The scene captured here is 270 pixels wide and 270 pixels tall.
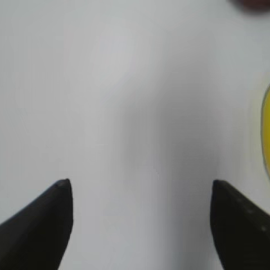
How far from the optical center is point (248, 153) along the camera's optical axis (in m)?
0.294

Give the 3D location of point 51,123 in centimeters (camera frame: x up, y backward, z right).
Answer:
(1.2, -29.8, -9.0)

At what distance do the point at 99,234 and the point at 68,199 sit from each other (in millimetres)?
235

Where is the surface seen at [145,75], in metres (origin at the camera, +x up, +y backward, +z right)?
(0.061, -0.278, 0.011)

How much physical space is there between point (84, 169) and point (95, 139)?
0.121 feet

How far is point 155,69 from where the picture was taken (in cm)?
27.6

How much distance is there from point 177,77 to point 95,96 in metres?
0.087

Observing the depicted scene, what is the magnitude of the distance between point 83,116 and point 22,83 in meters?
0.070

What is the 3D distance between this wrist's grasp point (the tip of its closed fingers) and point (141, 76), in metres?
0.181

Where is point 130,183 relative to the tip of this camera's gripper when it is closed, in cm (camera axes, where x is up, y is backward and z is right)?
(-2.5, -19.0, -0.9)

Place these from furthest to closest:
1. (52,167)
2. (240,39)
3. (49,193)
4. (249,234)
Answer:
(52,167), (240,39), (49,193), (249,234)

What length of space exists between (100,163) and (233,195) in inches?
8.62

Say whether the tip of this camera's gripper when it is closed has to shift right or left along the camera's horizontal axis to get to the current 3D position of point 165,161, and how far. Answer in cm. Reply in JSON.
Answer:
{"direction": "right", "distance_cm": 3.0}

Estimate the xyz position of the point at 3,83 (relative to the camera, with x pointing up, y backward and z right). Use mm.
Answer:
(54, -288, -136)

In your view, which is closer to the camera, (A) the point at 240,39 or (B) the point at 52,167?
(A) the point at 240,39

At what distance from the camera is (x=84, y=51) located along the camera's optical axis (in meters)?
0.275

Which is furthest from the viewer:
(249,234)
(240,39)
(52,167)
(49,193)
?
(52,167)

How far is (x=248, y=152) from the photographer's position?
0.293 metres

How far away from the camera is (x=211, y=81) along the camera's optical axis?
278 mm

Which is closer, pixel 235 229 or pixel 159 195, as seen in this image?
pixel 235 229

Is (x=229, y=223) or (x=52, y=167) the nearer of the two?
(x=229, y=223)

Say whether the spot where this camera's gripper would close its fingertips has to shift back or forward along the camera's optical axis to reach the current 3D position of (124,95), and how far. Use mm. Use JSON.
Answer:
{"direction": "forward", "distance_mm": 165}

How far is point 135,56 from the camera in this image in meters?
0.274

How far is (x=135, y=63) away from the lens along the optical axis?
27.6 cm

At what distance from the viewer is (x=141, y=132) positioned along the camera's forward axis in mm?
295

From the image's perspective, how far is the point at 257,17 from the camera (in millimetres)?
260

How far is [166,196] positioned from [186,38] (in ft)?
0.560
